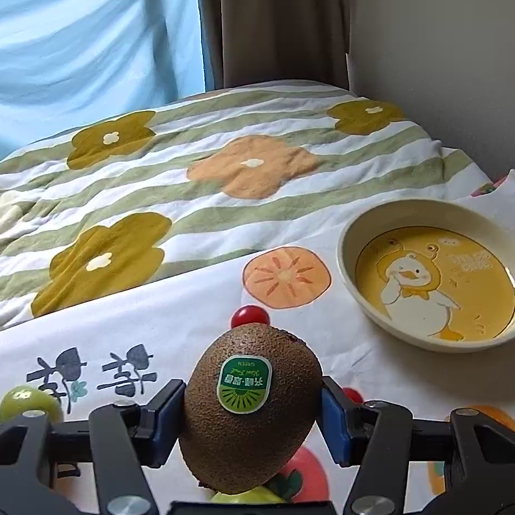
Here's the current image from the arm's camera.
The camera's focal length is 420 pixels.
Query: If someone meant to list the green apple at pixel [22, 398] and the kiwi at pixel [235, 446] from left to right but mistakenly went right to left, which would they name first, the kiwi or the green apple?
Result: the kiwi
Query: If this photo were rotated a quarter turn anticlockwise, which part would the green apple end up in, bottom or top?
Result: bottom
